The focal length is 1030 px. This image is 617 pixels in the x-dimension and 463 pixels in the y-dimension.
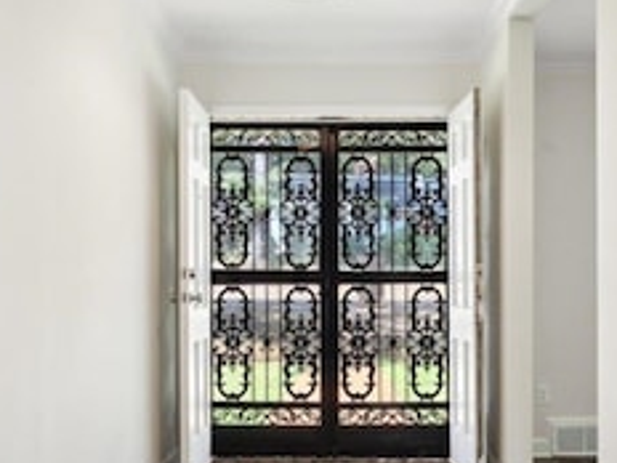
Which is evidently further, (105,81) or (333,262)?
(333,262)

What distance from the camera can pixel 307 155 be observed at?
20.3 ft

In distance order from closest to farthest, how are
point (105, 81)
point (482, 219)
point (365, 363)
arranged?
point (105, 81), point (482, 219), point (365, 363)

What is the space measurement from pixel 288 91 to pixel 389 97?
0.59m

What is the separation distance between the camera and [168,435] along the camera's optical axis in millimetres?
5612

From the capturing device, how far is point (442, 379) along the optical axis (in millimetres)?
6086

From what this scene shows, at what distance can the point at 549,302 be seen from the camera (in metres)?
6.24

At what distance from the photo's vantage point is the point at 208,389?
18.9ft

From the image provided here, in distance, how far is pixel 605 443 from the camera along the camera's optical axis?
311 centimetres

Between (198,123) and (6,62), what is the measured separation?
2643 millimetres

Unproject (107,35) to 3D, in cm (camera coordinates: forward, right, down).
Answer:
(423, -81, -78)

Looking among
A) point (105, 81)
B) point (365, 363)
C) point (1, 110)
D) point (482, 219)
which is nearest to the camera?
point (1, 110)

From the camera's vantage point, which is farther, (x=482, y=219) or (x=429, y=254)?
(x=429, y=254)

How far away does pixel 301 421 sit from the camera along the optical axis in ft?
20.0

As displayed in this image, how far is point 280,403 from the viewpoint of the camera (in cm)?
611

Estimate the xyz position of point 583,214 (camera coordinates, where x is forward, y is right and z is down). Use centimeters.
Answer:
(627, 167, -10)

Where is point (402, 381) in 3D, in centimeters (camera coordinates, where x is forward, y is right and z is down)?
(610, 56, 90)

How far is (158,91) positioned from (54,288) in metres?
2.29

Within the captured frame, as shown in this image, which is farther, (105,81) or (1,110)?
(105,81)

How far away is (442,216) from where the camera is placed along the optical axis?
20.1 feet

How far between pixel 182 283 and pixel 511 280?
64.1 inches

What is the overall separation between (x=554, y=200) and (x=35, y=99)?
3.90 m

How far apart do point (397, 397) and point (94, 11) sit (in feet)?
10.2
